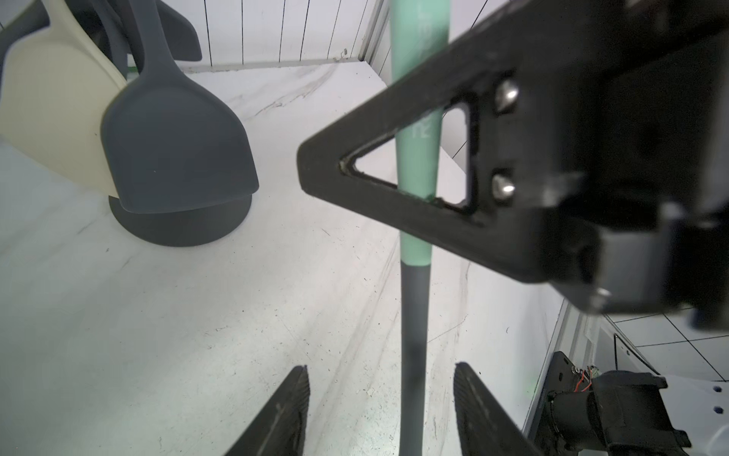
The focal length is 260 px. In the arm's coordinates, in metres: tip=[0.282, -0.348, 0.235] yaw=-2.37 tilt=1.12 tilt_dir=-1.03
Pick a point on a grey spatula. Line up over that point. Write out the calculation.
Grey spatula: at (177, 138)
Going straight down, the gripper lands at: (287, 401)
Offset right in the picture ≈ -0.127 m
Offset up in the picture ≈ 0.146 m
Picture right, in the arm's axes = (cos(yaw), sin(yaw)) = (cos(-2.37), sin(-2.37)) = (-0.717, -0.697)
Picture up, in the arm's axes = (-sin(yaw), cos(yaw)) = (0.697, -0.717)
Move = offset right × picture right + offset up × picture up = -0.127 × (-0.717, -0.697) + 0.146 × (0.697, -0.717) = (0.193, -0.016) m
New position = tip + move = (0.282, -0.348) + (0.193, -0.016) = (0.475, -0.364) m
Distance to move = √(0.193² + (-0.016)²) = 0.194 m
Lined up already (within 0.02 m)? 0.194 ≥ 0.02, so no
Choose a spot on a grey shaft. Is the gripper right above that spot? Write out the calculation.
Grey shaft: at (414, 315)
Going straight down, the gripper lands at: (287, 401)
Offset right in the picture ≈ 0.008 m
Offset up in the picture ≈ 0.017 m
Picture right, in the arm's axes = (cos(yaw), sin(yaw)) = (cos(-2.37), sin(-2.37)) = (-0.717, -0.697)
Picture up, in the arm's axes = (-sin(yaw), cos(yaw)) = (0.697, -0.717)
Move = offset right × picture right + offset up × picture up = 0.008 × (-0.717, -0.697) + 0.017 × (0.697, -0.717) = (0.006, -0.018) m
New position = tip + move = (0.282, -0.348) + (0.006, -0.018) = (0.288, -0.366) m
Distance to move = √(0.006² + (-0.018)²) = 0.019 m
Lined up (within 0.02 m)? 0.019 < 0.02, so yes
